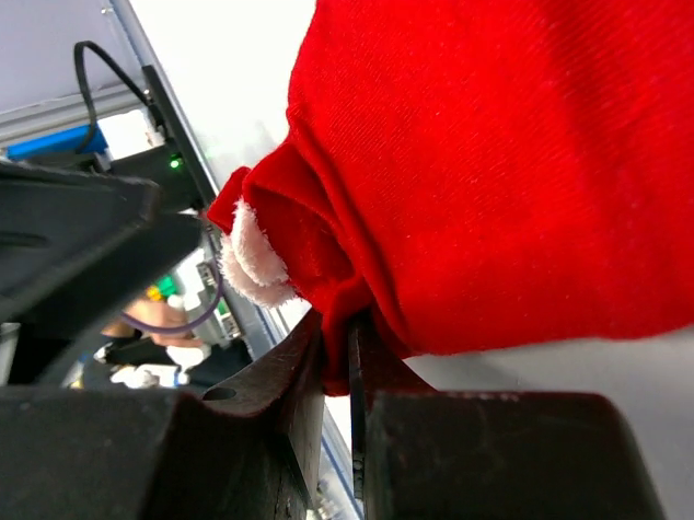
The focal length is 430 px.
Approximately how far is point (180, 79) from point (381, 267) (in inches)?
10.48

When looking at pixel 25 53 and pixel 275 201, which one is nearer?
pixel 275 201

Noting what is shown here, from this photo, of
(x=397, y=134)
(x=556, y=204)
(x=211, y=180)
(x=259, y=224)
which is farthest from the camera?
(x=211, y=180)

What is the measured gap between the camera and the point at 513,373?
0.290 ft

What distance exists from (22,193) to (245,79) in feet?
0.28

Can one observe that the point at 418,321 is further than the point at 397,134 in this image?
Yes

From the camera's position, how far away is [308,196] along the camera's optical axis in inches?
4.44

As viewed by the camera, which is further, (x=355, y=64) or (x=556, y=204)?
(x=355, y=64)

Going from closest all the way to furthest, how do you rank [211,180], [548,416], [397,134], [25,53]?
[548,416]
[397,134]
[211,180]
[25,53]

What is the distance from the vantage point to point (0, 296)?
5.29 inches

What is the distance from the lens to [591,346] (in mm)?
67

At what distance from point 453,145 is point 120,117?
696 mm

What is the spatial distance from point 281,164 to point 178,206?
31.0 cm

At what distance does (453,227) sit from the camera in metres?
0.08

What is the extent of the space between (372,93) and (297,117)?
0.03 meters

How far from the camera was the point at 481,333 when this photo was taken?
0.09 meters

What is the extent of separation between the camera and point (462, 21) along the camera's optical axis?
0.06 m

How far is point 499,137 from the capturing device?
0.216 ft

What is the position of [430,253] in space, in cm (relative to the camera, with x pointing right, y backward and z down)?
(1.8, -9.1, -0.1)

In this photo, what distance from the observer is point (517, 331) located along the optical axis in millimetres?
79

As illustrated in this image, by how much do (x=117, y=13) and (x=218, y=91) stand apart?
0.36 meters

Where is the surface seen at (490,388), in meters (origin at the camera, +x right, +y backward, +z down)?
(0.033, -0.099, 0.030)

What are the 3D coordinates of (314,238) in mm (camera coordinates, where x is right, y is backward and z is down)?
(-9, -123, -6)
